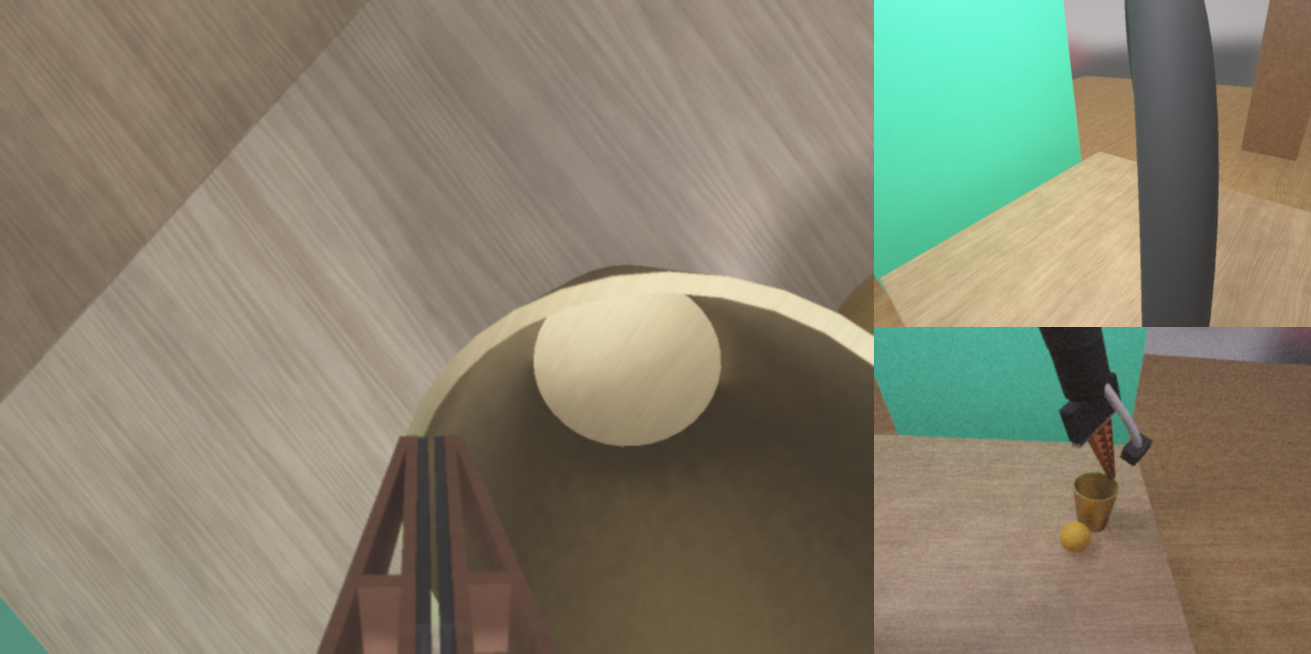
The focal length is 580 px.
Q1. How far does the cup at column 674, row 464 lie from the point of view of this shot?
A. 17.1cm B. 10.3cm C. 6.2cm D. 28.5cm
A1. A

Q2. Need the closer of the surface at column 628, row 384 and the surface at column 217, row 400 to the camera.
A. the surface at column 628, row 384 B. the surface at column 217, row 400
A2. A

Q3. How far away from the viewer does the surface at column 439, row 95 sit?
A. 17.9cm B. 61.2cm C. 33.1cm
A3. A

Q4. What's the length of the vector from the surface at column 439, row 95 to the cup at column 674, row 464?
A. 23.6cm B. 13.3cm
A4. B

